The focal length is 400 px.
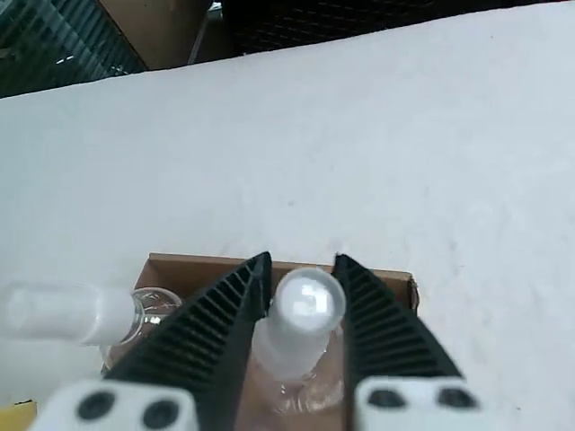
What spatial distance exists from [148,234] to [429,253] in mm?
229

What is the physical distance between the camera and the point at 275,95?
0.41m

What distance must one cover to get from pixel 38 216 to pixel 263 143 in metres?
0.23

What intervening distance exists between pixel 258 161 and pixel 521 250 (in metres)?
0.22

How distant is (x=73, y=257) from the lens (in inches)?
14.06

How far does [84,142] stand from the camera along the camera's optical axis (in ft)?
1.46

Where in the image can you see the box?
[181,266]

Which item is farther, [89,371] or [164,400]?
[89,371]

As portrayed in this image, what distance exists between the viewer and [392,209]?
0.30 m

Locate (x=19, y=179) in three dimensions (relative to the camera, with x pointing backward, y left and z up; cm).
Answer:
(-44.0, 30.0, 4.0)

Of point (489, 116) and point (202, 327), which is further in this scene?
point (489, 116)

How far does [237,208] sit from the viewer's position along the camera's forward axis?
0.34 metres

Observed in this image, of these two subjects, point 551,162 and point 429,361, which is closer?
point 429,361

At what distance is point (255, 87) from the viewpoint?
1.400ft

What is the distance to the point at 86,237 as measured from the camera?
0.36 meters

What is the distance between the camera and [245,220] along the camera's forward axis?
0.33 m

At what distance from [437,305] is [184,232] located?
0.20 meters

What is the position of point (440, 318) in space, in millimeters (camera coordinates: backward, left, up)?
(-253, -90, -64)
